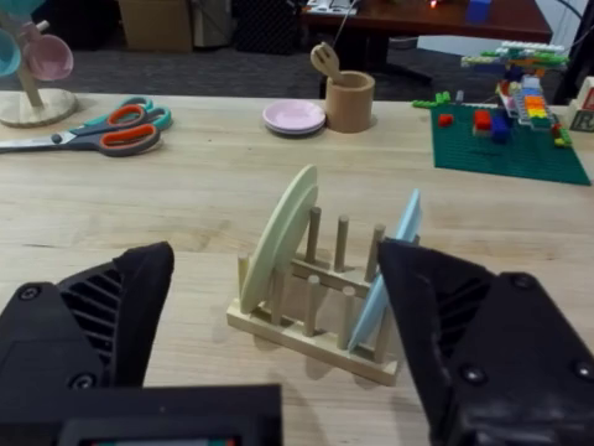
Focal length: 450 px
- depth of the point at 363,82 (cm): 56
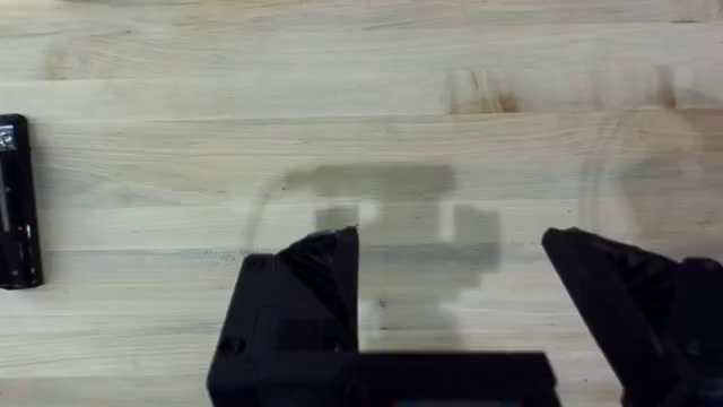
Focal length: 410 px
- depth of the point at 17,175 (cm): 43
